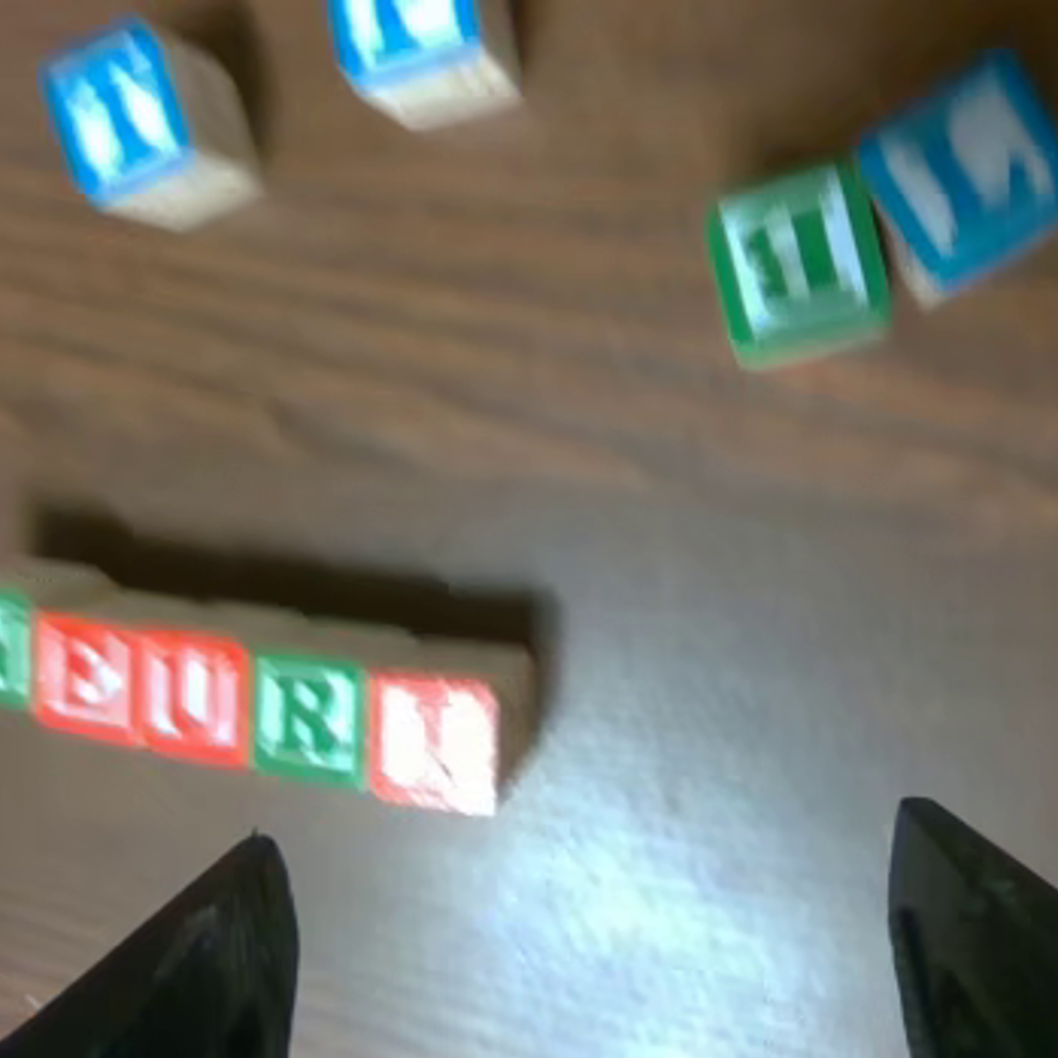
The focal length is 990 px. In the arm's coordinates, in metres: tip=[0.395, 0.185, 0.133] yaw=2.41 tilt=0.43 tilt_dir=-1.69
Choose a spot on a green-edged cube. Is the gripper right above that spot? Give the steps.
Green-edged cube: at (795, 237)
Where the gripper would land: (716, 643)
Gap right in the image ≈ 0.018 m
Gap up in the image ≈ 0.085 m
Image right, in the arm's axes = (cos(yaw), sin(yaw)) = (cos(2.41), sin(2.41)) = (-0.744, 0.668)
Image up, in the arm's axes = (-sin(yaw), cos(yaw)) = (-0.668, -0.744)
Move = gap right * image right + gap up * image up = 0.018 * (-0.744, 0.668) + 0.085 * (-0.668, -0.744) = (-0.070, -0.051) m
Target = tip + move = (0.395, 0.185) + (-0.070, -0.051) = (0.325, 0.134) m
Length of the move = sqrt((-0.070)^2 + (-0.051)^2) = 0.087 m
Lined up (within 0.02 m)? 0.087 >= 0.02, so no
